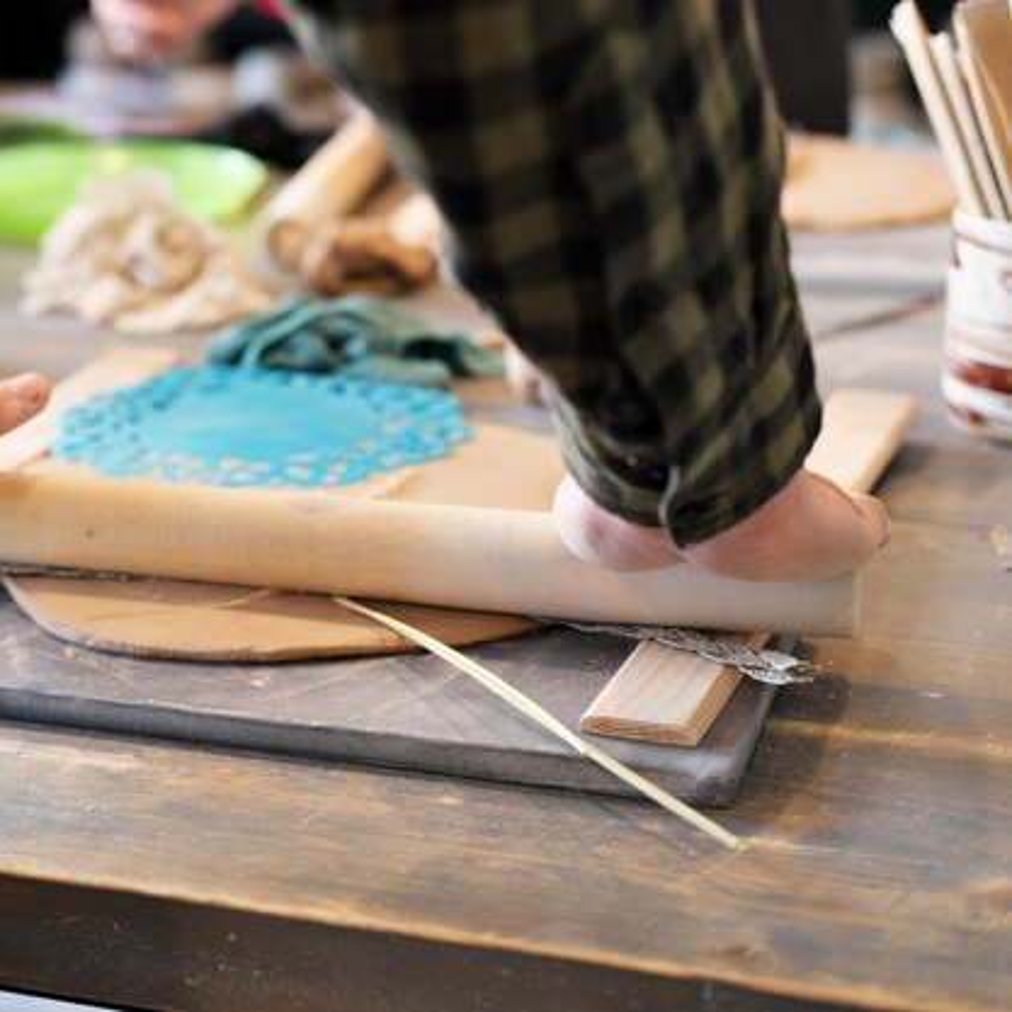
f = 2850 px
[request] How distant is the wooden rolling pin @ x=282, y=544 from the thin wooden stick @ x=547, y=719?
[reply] 14.8cm
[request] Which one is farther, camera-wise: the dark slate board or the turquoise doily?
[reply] the turquoise doily
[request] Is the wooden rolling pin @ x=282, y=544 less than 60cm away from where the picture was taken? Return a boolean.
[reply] false
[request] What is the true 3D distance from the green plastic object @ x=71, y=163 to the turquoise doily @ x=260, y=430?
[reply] 66.8cm
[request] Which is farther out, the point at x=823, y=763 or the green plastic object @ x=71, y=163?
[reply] the green plastic object @ x=71, y=163
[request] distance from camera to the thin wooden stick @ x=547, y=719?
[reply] 107.7cm
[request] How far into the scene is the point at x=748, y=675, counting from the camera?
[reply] 109.8cm
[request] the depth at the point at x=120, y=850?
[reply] 103.3cm
